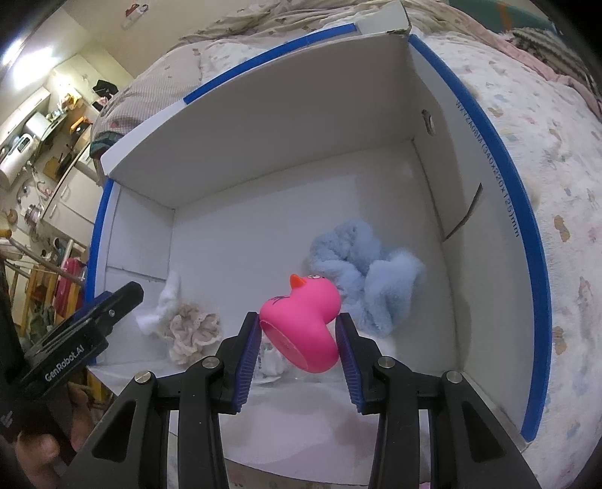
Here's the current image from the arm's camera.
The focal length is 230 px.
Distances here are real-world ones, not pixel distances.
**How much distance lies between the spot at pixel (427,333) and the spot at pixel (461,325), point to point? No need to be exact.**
roughly 29 millimetres

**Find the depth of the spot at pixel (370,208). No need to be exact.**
roughly 193 millimetres

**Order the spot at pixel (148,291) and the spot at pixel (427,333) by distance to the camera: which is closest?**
the spot at pixel (427,333)

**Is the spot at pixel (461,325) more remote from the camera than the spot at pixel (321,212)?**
nope

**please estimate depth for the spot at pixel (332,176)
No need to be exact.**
roughly 214 millimetres

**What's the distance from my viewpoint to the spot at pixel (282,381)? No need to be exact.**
roughly 185 millimetres

